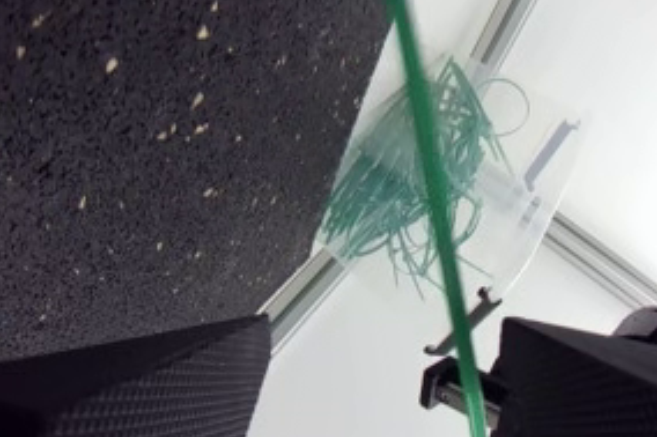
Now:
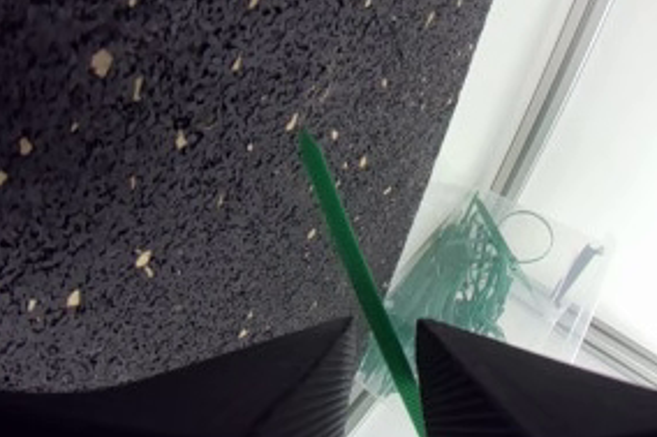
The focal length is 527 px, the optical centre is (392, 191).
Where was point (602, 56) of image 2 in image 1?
out of view
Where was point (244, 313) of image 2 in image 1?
[205, 8]
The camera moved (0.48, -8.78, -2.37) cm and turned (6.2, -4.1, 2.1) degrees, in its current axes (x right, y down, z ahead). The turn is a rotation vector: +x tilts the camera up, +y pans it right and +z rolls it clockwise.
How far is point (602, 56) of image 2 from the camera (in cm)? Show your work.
Same point in image 1: out of view, so can't triangulate
Estimated depth ≈ 60.3 cm
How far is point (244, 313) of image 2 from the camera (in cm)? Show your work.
Same point in image 1: (205, 8)
Lens distortion: too large to triangulate
Estimated depth ≈ 19.3 cm
